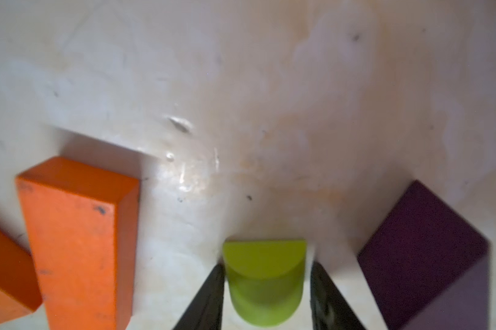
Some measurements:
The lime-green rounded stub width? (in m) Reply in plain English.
My estimate is 0.031 metres.

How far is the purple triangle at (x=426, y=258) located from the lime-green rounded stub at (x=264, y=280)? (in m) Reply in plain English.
The distance is about 0.055 metres.

